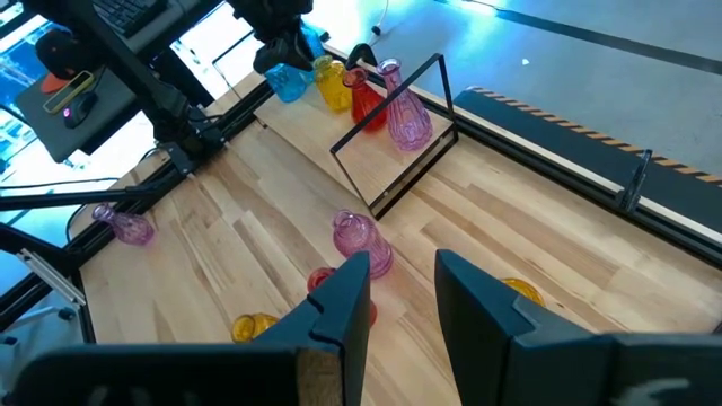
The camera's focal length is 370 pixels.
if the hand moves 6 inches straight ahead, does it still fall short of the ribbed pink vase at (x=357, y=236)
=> yes
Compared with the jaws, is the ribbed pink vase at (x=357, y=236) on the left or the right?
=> left
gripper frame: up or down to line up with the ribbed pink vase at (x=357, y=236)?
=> down
